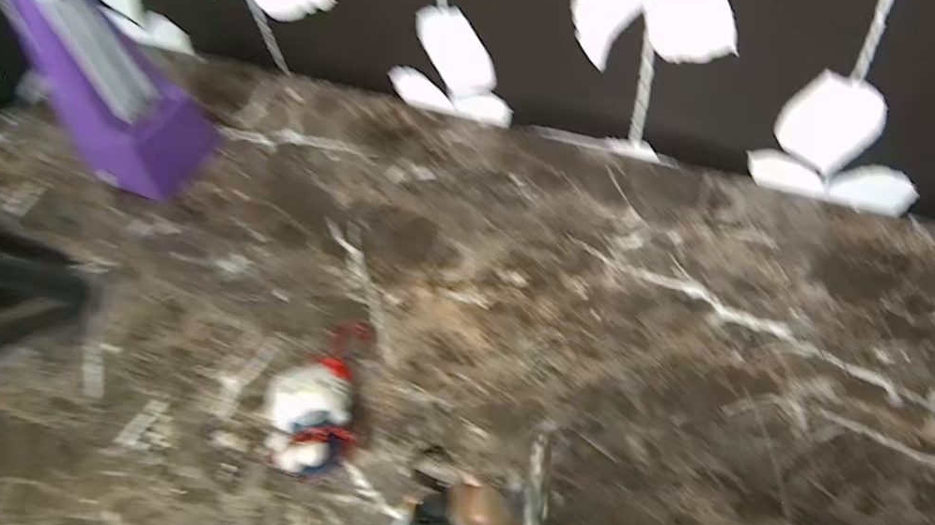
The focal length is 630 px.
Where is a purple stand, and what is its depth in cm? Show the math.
Pixel: (144, 133)
Opposite edges: (61, 116), (135, 45)
Apparent span = sqrt((135 - 61)**2 + (116 - 45)**2) = 103 px
True span ~ 9.4 cm
Depth = focal length * true span / apparent span = 630 * 9.4 / 103 = 57.5 cm
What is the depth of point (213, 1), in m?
0.719
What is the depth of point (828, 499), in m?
0.417
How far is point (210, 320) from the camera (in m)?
0.534
